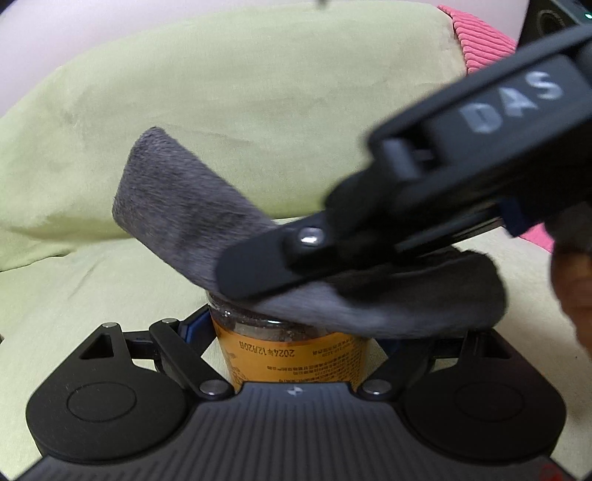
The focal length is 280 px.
Give the depth of the point at x=233, y=66 relative to the camera. (in millimeters) No need to be exact.

339

Is the point at x=115, y=168 more than 900 mm from where the picture was taken?

nope

camera to the point at x=111, y=295 longer than camera to the point at x=116, y=67?

nope

Give the depth of the point at x=286, y=56 relative to the camera. (in millimeters) No need to be exact.

342

I'd like the distance from the camera to the point at x=238, y=74. (in millimeters) No need to be exact.

344

What distance separates the point at x=402, y=54 from the point at x=111, y=295? (in millimeters) No need to be exact.

563

What distance separates the point at x=402, y=54 from the camera? (in millimeters) No need to be exact.

366

